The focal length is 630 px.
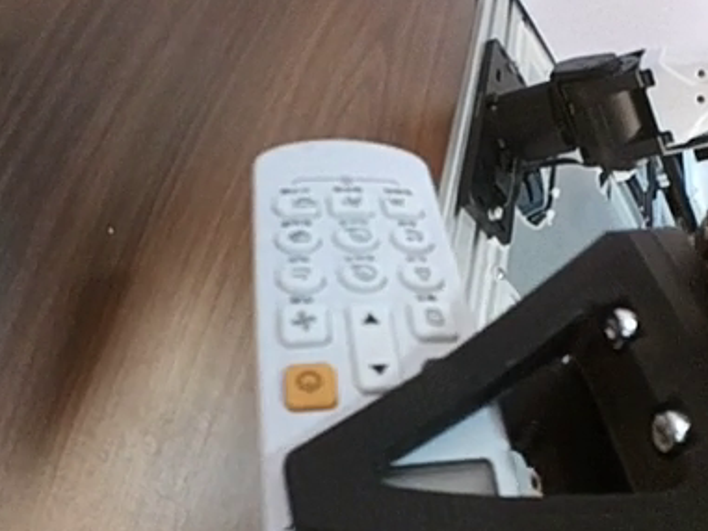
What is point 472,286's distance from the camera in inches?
17.78

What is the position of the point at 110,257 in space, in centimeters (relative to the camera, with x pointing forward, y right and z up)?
(23.9, -9.8, 0.4)

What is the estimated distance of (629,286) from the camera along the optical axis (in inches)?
4.50

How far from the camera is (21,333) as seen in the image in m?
0.204

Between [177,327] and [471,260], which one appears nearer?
[177,327]

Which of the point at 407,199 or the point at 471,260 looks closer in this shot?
the point at 407,199

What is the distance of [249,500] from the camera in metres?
0.271

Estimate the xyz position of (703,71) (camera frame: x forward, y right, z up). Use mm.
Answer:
(379, 244, 138)

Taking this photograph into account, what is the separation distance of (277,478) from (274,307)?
38mm

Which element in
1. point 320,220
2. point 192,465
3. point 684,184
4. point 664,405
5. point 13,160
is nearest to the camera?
point 664,405

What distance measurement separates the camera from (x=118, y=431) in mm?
228

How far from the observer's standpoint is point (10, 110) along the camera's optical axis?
212mm

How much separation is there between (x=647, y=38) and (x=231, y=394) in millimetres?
641

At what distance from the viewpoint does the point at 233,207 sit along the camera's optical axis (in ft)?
0.961

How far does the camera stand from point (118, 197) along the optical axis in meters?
0.246

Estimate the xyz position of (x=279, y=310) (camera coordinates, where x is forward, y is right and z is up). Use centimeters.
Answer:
(13.1, -1.6, -1.0)

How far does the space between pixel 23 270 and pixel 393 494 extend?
0.172 metres

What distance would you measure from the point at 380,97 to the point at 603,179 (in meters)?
0.454

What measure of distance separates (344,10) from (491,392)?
33.8 cm

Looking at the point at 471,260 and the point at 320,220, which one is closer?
the point at 320,220

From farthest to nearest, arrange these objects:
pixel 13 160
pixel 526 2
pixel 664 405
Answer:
pixel 526 2, pixel 13 160, pixel 664 405

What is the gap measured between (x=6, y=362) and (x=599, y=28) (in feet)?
2.252

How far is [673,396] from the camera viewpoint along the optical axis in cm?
9.8
